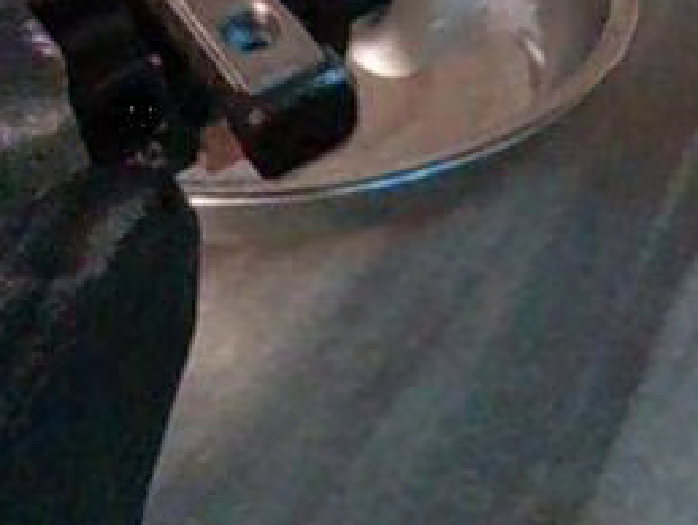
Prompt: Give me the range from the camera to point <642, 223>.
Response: ~22 cm.

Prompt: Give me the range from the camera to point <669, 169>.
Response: ~24 cm.

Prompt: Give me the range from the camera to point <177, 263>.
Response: ~9 cm.

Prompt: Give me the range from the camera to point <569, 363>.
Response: ~20 cm.

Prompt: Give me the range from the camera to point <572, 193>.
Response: ~23 cm.

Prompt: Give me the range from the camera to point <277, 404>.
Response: ~19 cm.

